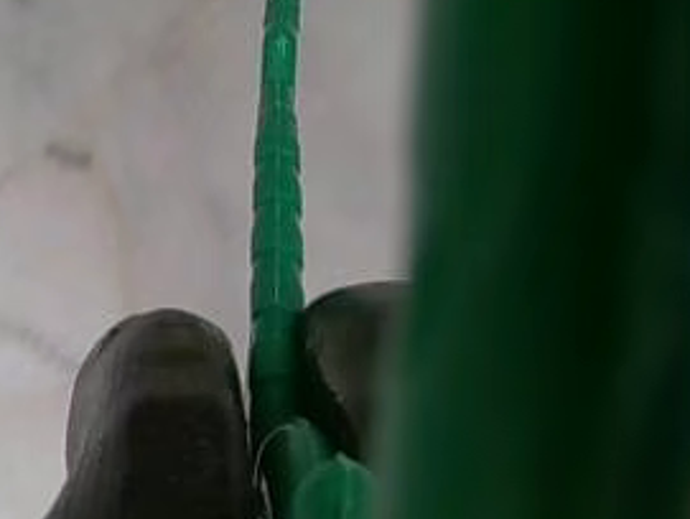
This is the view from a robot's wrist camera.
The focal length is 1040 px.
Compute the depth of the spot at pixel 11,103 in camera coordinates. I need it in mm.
Approx. 693 mm

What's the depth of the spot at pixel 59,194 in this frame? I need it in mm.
Approx. 687 mm

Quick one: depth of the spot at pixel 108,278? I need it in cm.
Approx. 68.3 cm

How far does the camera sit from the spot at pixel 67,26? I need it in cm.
Approx. 70.2 cm

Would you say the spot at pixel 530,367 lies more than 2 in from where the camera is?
Yes

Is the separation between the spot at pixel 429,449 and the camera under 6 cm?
No

